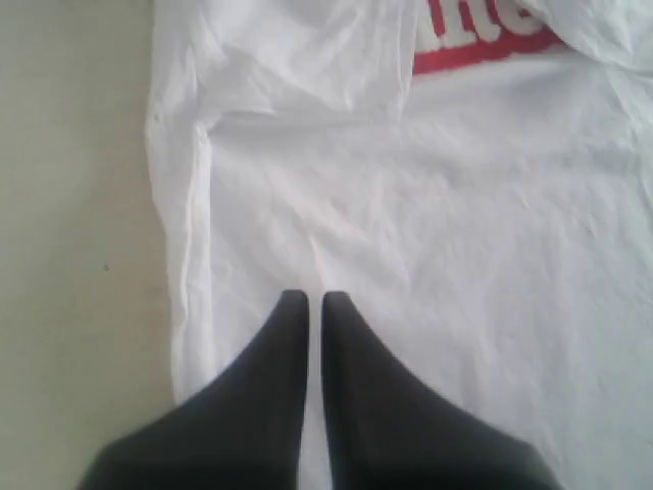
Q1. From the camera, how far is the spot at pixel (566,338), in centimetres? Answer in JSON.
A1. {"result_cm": 30.7}

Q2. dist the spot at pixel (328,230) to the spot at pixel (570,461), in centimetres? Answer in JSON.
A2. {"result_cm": 19.7}

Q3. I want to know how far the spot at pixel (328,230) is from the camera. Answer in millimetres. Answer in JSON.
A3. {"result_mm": 273}

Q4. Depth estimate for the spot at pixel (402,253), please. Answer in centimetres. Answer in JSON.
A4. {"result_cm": 28.5}

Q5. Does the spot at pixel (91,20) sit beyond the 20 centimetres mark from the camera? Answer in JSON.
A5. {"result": true}

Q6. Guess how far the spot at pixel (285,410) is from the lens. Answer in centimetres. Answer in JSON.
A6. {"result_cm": 6.8}

